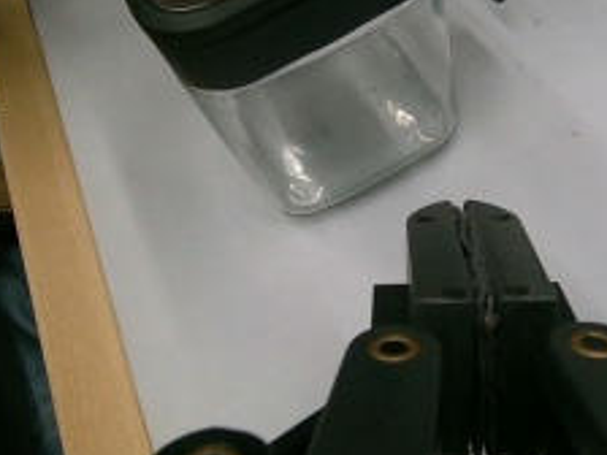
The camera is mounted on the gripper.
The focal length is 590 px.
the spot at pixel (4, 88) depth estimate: 12 inches
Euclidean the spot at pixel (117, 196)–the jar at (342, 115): 4 inches
